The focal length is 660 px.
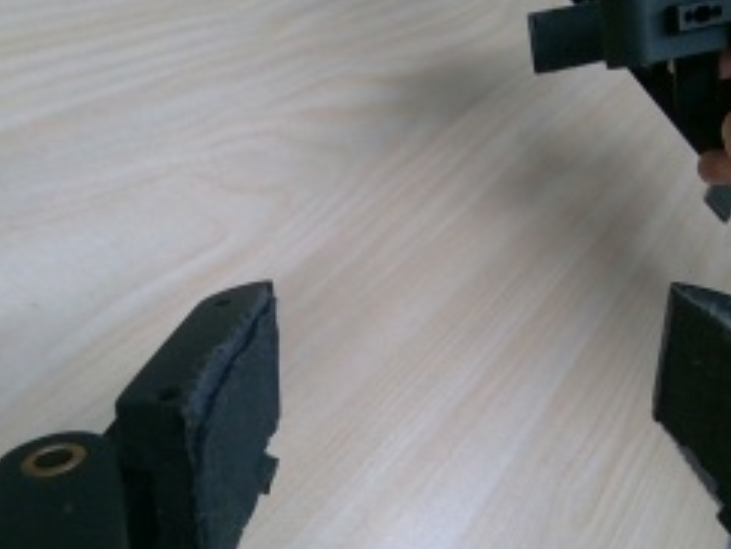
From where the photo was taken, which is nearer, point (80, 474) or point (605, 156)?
point (80, 474)

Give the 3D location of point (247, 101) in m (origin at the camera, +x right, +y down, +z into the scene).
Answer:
(-0.044, -0.064, 0.251)

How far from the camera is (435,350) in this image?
24.2cm

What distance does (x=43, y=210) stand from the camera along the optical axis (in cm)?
19.3

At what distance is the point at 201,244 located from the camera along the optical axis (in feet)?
0.701

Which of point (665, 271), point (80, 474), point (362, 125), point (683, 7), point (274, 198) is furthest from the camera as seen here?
point (665, 271)

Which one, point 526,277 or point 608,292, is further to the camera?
point 608,292

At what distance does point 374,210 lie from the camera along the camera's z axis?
10.19 inches

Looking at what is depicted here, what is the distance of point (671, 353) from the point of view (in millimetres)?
92

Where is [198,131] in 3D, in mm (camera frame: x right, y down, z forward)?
(-57, -49, 233)

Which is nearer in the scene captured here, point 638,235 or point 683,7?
point 683,7

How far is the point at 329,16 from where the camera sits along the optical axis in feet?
0.981

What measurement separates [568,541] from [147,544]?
0.199 meters

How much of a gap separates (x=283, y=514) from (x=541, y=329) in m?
0.141

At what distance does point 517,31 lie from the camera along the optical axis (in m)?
0.384

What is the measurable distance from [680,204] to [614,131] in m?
0.062

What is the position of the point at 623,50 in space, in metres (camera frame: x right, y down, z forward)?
(0.082, -0.071, 0.204)

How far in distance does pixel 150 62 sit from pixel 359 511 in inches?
6.58

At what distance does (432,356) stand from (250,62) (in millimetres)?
134

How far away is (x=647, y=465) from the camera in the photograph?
0.272 m

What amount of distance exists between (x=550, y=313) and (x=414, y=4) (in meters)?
0.174

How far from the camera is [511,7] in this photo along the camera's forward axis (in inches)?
15.47

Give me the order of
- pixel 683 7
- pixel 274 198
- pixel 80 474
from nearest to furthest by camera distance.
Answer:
pixel 80 474
pixel 683 7
pixel 274 198
